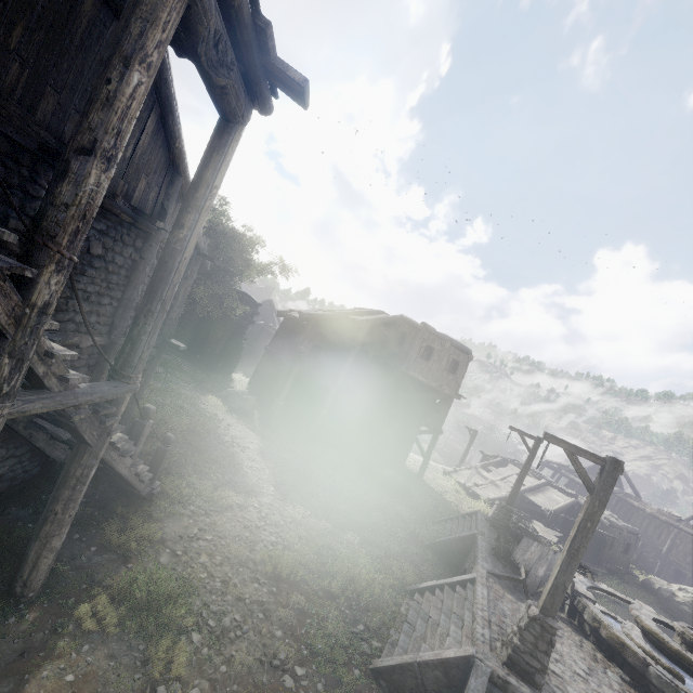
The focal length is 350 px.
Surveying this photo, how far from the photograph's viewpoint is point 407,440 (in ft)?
79.1

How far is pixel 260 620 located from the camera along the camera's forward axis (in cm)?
731

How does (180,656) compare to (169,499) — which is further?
(169,499)

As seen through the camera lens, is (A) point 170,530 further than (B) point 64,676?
Yes

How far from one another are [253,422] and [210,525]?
1014cm

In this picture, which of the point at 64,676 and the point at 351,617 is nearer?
the point at 64,676

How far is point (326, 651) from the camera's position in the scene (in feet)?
23.8

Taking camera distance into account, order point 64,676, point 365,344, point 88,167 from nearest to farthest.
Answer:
1. point 88,167
2. point 64,676
3. point 365,344

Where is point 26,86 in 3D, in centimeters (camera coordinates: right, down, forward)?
(-425, -346, 460)

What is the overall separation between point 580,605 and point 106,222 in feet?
52.7

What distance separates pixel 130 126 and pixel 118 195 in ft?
10.8

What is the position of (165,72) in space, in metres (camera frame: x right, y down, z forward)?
(-3.37, -5.10, 6.44)

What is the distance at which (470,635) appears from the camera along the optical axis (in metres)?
7.77

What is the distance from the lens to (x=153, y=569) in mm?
7320

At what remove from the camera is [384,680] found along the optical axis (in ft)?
23.8

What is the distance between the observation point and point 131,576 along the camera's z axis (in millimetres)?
6914

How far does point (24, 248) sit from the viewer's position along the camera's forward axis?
3.41 meters

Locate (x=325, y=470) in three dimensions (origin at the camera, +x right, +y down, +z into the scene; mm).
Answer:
(-1083, 6357, 17766)

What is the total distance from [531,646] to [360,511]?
8.95 m

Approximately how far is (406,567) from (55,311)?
1233cm

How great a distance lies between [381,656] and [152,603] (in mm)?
5191

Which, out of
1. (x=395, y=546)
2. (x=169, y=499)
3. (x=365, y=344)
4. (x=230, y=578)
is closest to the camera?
(x=230, y=578)

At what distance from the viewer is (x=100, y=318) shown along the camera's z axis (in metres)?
7.82
